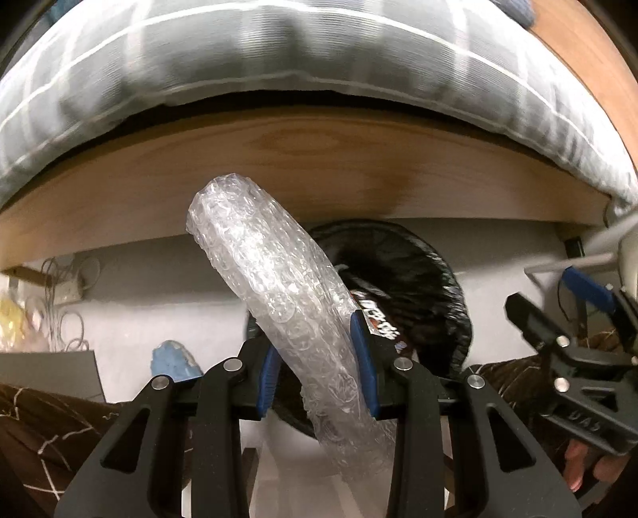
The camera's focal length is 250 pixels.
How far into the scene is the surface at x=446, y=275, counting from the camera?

29.1 centimetres from the camera.

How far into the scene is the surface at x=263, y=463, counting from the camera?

32.4 centimetres from the camera.

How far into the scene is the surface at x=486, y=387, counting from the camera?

5.7 centimetres from the camera.

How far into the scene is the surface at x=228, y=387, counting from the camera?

6.5 centimetres from the camera.

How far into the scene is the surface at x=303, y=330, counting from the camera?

9.3 centimetres from the camera.

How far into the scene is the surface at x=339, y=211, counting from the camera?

26.6 centimetres from the camera.

